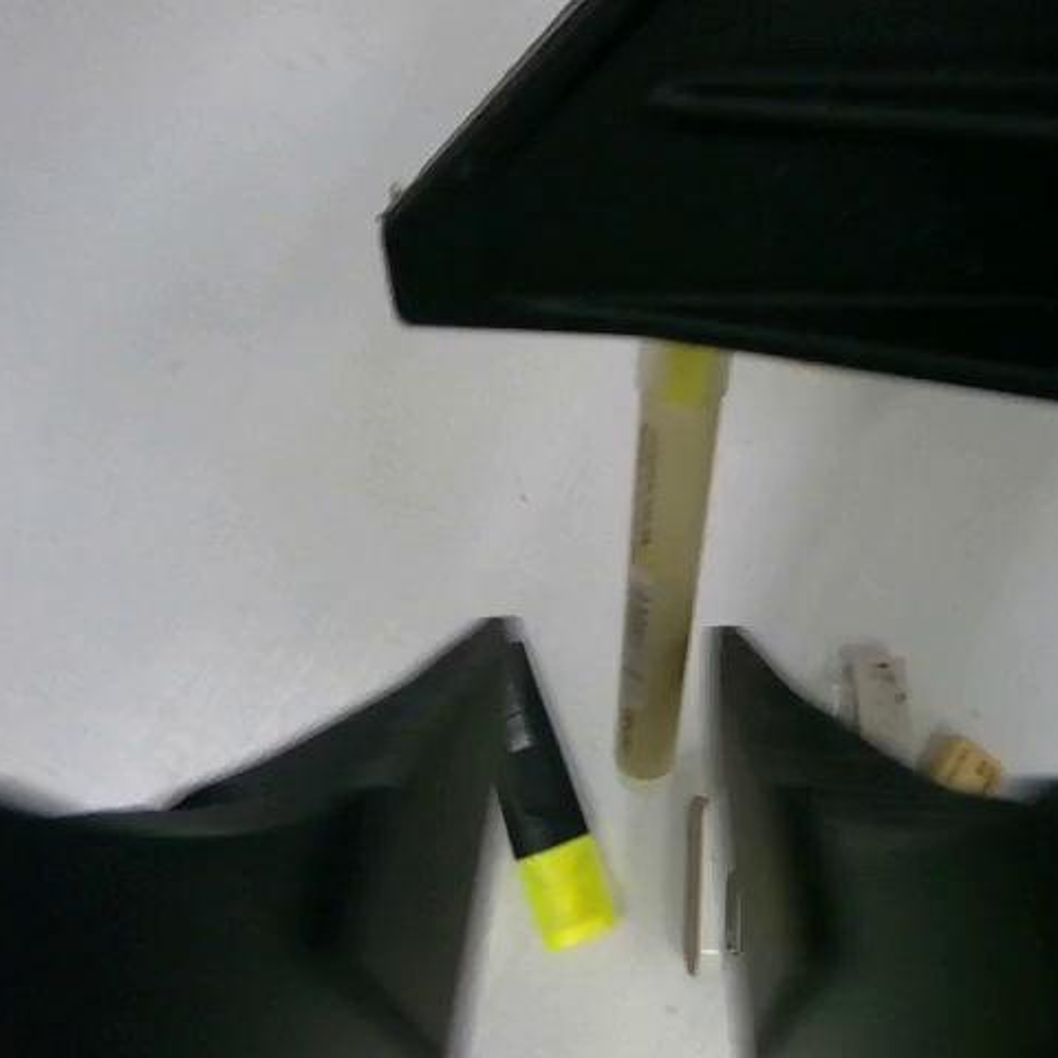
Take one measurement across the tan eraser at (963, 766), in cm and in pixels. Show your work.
Real span: about 2.5 cm
Endpoints: (938, 754), (999, 784)
Span in the image = sqrt((999 - 938)^2 + (784 - 754)^2) = 68 px
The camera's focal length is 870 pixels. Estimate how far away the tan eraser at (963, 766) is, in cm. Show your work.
Distance = focal length * real span / span in the image = 870 * 2.5 / 68 = 32.0 cm
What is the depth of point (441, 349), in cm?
34.2
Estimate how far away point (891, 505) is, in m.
0.35
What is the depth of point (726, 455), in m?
0.35
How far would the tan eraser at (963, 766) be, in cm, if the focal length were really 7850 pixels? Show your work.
Distance = focal length * real span / span in the image = 7850 * 2.5 / 68 = 288.6 cm
